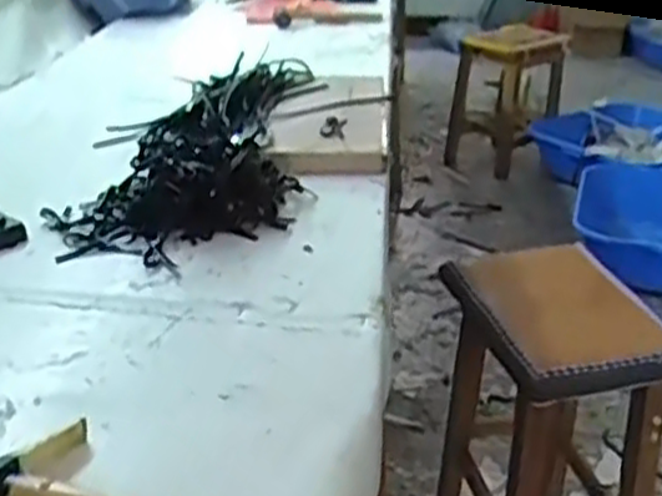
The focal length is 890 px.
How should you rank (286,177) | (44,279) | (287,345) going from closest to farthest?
(287,345)
(44,279)
(286,177)

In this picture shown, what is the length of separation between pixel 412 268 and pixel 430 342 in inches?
19.14

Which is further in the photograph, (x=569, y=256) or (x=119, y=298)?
(x=569, y=256)

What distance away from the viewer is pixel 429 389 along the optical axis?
191.3cm

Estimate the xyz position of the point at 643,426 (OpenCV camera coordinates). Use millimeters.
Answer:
(449, 257, 1273)

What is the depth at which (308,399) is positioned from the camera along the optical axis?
2.157ft

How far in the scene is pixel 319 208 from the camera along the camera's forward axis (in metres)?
0.971

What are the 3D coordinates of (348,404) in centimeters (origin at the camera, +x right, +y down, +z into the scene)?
(1.3, 11.4, 65.0)

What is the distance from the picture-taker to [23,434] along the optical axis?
24.17 inches

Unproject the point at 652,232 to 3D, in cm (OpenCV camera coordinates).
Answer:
(92.5, -4.5, 255.1)

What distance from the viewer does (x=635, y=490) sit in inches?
54.85

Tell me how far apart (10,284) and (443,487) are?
980 mm

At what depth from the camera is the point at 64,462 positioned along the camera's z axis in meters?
0.593

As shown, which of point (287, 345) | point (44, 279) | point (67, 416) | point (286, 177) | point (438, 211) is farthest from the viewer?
point (438, 211)

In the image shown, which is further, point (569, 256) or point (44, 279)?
point (569, 256)

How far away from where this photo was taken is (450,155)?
2928 millimetres

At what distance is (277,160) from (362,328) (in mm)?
353

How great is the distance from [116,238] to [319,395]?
1.067 ft

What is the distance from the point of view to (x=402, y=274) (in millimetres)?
2447

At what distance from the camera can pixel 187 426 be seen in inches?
25.19

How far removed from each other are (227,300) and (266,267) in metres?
0.081

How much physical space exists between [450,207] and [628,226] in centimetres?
58.8

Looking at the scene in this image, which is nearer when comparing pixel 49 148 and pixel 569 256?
pixel 49 148
